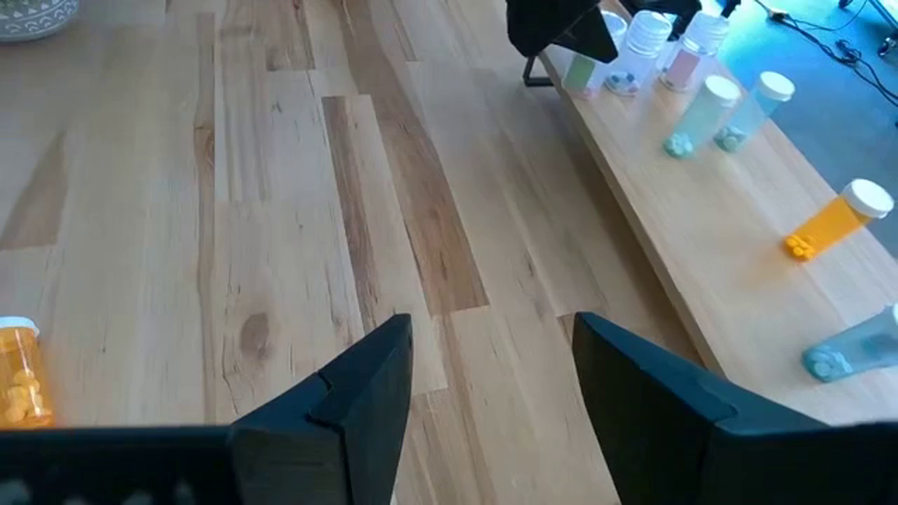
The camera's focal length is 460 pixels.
the small whitish bottle at x=719, y=93 left or right of hand ... right
fingertip-to-orange pill bottle at x=865, y=202 lateral offset ... 10 inches right
forward gap from the gripper tips along the approach axis to the orange pill bottle at x=865, y=202 ... 7 inches
